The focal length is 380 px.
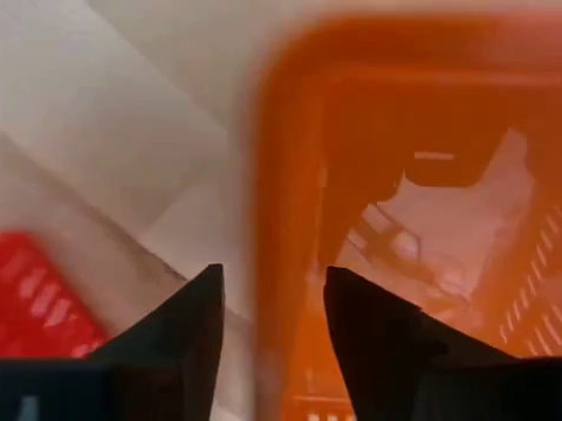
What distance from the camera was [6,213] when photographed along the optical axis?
0.336 ft

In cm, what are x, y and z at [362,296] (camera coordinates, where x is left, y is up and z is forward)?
(-1.8, -1.9, 8.5)

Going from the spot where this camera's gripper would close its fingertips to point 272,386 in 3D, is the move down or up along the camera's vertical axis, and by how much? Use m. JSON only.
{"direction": "down", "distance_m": 0.043}

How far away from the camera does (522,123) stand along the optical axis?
96mm

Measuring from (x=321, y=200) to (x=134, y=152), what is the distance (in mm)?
50

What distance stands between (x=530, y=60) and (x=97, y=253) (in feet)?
0.392

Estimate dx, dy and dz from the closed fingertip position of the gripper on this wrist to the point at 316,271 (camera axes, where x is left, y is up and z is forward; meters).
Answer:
(-0.011, 0.001, 0.003)

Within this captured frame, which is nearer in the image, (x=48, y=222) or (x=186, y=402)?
(x=186, y=402)

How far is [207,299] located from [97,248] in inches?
1.90

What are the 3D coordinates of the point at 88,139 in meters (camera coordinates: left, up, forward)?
(0.049, 0.018, 0.092)

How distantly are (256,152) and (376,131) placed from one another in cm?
2.9

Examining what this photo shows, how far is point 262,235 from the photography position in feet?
0.336

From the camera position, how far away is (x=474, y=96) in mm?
92

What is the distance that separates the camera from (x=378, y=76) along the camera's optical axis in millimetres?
88

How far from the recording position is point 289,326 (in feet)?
0.393

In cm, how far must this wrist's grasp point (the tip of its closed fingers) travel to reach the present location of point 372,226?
3.0

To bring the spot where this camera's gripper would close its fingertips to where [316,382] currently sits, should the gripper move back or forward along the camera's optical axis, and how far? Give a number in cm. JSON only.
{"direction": "forward", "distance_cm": 2.3}

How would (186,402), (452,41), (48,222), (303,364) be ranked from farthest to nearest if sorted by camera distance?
(303,364) → (48,222) → (452,41) → (186,402)

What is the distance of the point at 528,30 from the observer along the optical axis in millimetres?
82

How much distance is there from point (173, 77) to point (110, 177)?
0.032m

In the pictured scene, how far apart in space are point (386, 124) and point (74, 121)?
77 millimetres

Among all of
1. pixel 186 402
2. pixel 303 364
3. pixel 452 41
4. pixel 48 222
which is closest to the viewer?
pixel 186 402

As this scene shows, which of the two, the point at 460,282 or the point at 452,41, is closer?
the point at 452,41

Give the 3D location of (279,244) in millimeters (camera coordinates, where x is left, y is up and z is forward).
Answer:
(1, -10, 105)

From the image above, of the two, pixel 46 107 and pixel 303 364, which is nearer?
pixel 46 107

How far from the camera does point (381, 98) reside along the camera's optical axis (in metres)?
0.091

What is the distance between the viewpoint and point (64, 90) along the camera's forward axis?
0.282 feet
